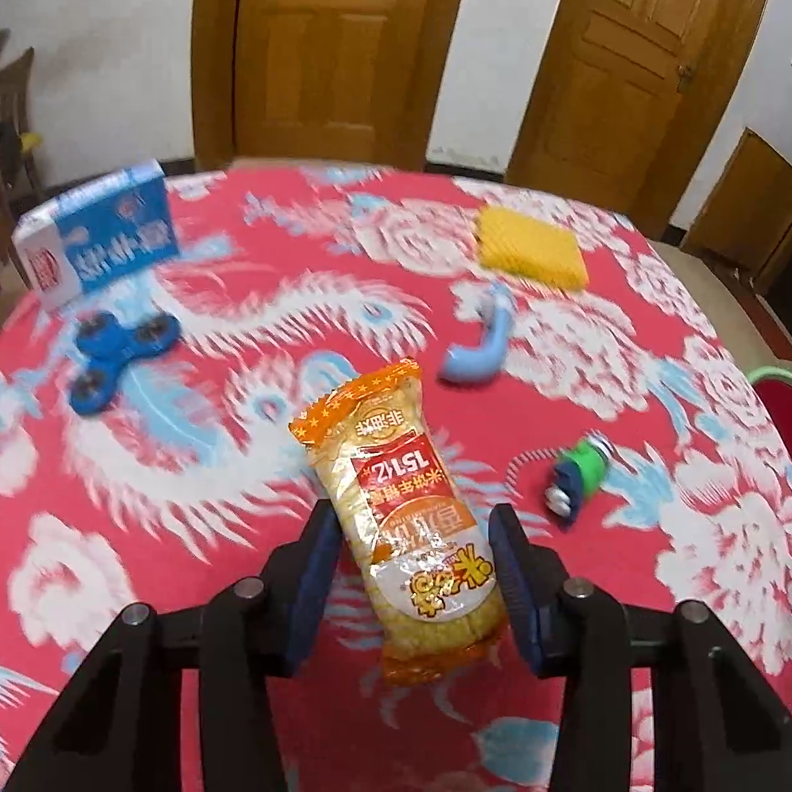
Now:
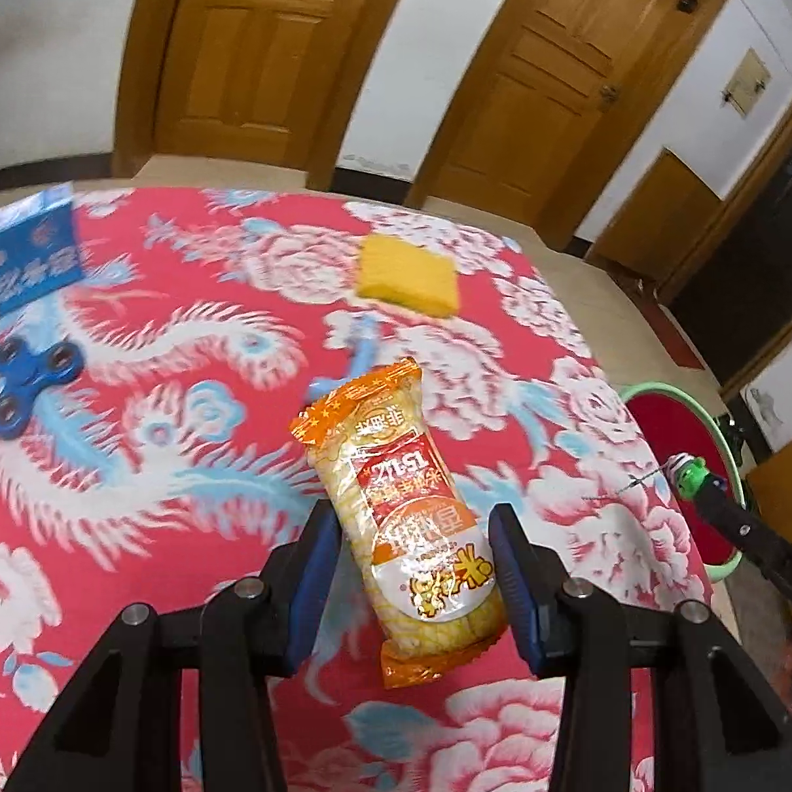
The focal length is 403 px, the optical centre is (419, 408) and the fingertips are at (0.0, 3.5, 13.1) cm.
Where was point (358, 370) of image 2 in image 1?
[492, 342]
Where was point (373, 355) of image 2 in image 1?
[509, 327]
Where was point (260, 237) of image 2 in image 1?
[369, 211]
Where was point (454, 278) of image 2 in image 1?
[578, 252]
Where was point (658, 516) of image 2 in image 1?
[790, 507]
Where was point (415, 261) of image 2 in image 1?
[537, 234]
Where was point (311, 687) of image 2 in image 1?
[440, 701]
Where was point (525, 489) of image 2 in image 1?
[672, 474]
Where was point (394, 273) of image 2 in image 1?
[517, 246]
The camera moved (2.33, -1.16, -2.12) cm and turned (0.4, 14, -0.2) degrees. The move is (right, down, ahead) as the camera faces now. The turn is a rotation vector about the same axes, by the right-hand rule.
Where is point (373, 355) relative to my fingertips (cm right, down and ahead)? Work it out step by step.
In image 1: (509, 327)
Lens distortion: too large to triangulate
Depth ≈ 23.4 cm
Right of the camera = (x - centre x) · depth / focal length = (373 - 419) · 23.4 / 403 = -2.7 cm
Down from the camera = (y - centre y) · depth / focal length = (355 - 408) · 23.4 / 403 = -3.1 cm
From the fingertips = (right, down, depth) - fingertips = (-2.7, -3.1, 23.4) - (0.0, 3.5, 13.1) = (-2.7, -6.6, 10.3) cm
Between the fingers? no
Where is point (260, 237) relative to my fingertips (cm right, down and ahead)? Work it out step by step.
In image 1: (369, 211)
Lens distortion: too large to triangulate
Depth ≈ 28.8 cm
Right of the camera ≈ -12.8 cm
Down from the camera ≈ -13.9 cm
From the fingertips = (right, down, depth) - fingertips = (-12.8, -13.9, 28.8) - (0.0, 3.5, 13.1) = (-12.8, -17.4, 15.7) cm
Between the fingers? no
